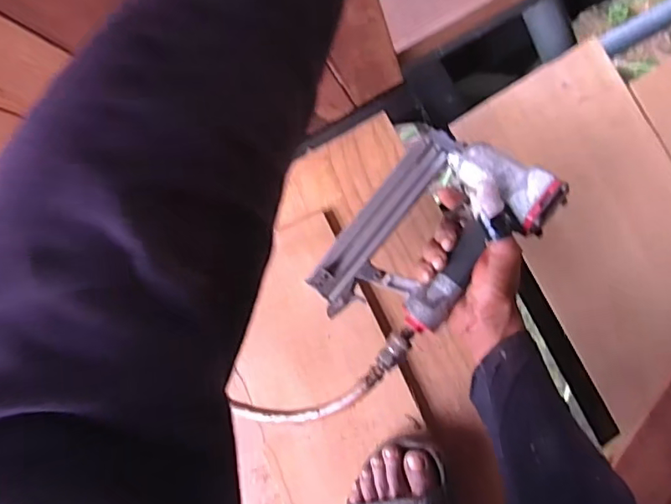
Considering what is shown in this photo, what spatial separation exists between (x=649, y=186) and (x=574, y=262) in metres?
0.118

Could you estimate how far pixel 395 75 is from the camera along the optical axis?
1.959 ft

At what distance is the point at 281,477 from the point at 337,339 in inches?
7.12

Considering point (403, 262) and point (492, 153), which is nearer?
point (492, 153)

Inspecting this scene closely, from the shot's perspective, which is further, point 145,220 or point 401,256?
point 401,256

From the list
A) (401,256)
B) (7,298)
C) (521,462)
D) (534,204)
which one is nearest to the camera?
(7,298)

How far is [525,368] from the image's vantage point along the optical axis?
44.1 cm

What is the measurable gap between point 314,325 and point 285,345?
1.74 inches

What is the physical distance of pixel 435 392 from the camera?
0.618 m

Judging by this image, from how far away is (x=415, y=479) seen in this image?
56.5 centimetres

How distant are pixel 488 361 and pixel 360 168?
11.23 inches

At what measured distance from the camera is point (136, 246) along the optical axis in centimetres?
15.6

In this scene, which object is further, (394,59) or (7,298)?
(394,59)

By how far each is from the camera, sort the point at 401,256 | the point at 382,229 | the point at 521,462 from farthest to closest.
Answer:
the point at 401,256, the point at 382,229, the point at 521,462

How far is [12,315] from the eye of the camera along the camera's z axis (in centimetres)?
14.6

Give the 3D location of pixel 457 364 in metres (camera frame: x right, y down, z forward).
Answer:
(0.144, 0.129, 0.606)

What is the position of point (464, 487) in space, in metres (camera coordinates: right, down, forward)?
(0.155, 0.277, 0.624)

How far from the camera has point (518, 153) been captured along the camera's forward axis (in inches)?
23.77

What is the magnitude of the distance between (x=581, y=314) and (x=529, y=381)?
0.615 feet

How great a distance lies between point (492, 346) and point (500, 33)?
0.594 metres

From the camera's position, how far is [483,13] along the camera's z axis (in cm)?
58.8

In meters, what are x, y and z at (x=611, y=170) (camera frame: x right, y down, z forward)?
(0.313, -0.092, 0.575)

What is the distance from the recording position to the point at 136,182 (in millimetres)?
157
